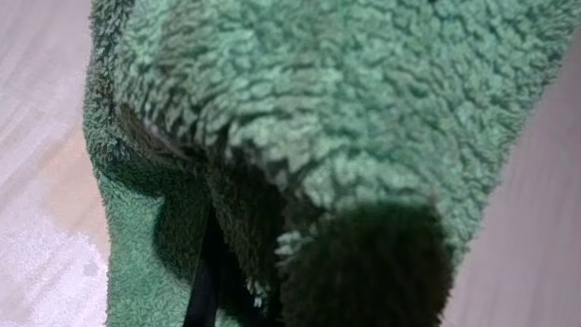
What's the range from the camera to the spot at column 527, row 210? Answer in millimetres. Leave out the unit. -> 341
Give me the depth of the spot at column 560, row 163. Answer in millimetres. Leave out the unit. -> 355
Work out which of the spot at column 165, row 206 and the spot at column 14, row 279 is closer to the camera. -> spot at column 165, row 206
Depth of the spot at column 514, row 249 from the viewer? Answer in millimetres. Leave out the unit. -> 332
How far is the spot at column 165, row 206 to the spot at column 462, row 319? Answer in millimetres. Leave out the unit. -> 233
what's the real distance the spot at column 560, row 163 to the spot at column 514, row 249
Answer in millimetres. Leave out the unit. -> 60
